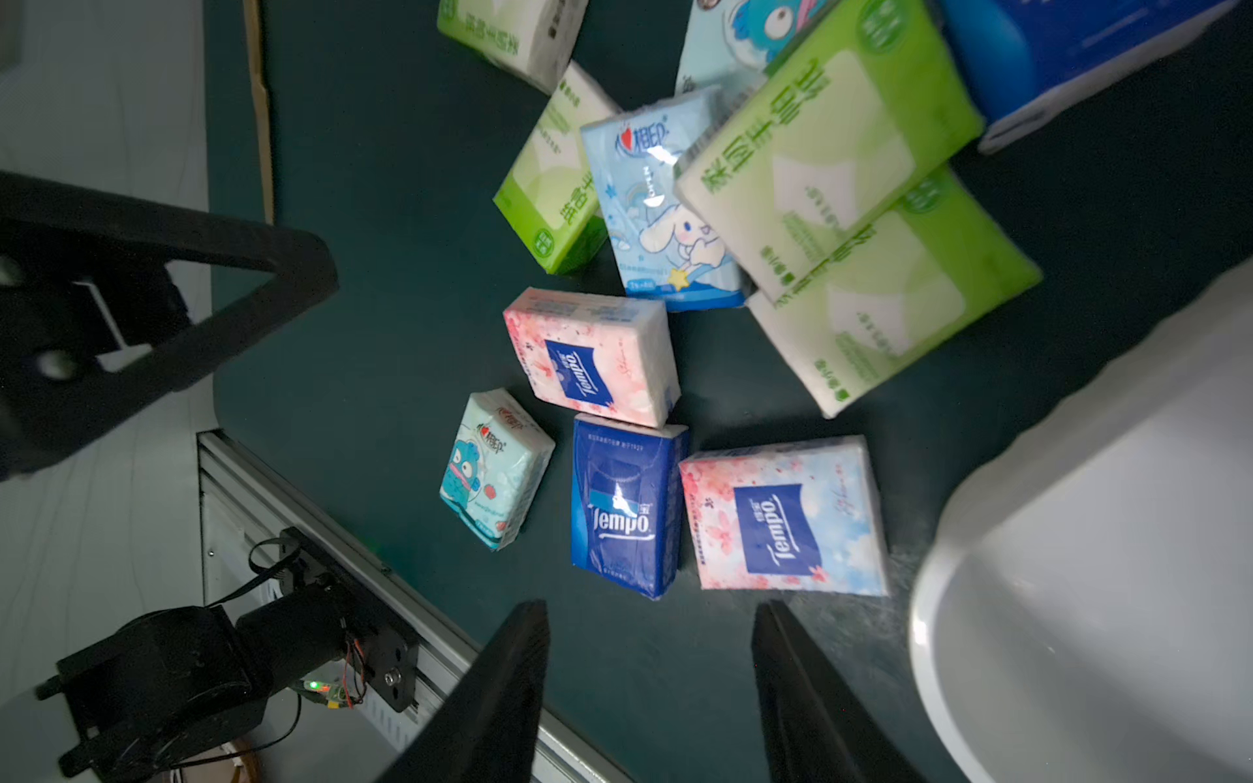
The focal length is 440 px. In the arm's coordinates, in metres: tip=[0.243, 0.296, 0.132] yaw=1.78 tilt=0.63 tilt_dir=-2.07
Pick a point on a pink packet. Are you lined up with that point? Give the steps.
Pink packet: at (786, 521)
Going straight down, the gripper lands at: (760, 508)
Gap right in the picture ≈ 0.011 m
Gap up in the picture ≈ -0.003 m
Picture right, in the arm's axes = (cos(yaw), sin(yaw)) = (cos(1.78), sin(1.78)) = (-0.208, 0.978)
Picture up, in the arm's axes = (-sin(yaw), cos(yaw)) = (-0.978, -0.208)
Move = gap right × picture right + gap up × picture up = 0.011 × (-0.208, 0.978) + (-0.003) × (-0.978, -0.208) = (0.001, 0.011) m
New position = tip + move = (0.243, 0.296) + (0.001, 0.011) = (0.244, 0.307) m
Distance to move = √(0.001² + 0.011²) = 0.011 m
Lined up (within 0.02 m)? 0.011 < 0.02, so yes
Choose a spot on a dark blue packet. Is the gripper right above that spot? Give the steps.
Dark blue packet: at (626, 506)
Going straight down, the gripper lands at: (760, 508)
Gap right in the picture ≈ -0.059 m
Gap up in the picture ≈ -0.009 m
Picture right, in the arm's axes = (cos(yaw), sin(yaw)) = (cos(1.78), sin(1.78)) = (-0.208, 0.978)
Picture up, in the arm's axes = (-sin(yaw), cos(yaw)) = (-0.978, -0.208)
Move = gap right × picture right + gap up × picture up = -0.059 × (-0.208, 0.978) + (-0.009) × (-0.978, -0.208) = (0.021, -0.056) m
New position = tip + move = (0.243, 0.296) + (0.021, -0.056) = (0.264, 0.240) m
Distance to move = √(0.021² + (-0.056)²) = 0.060 m
Lined up (within 0.02 m)? 0.060 ≥ 0.02, so no
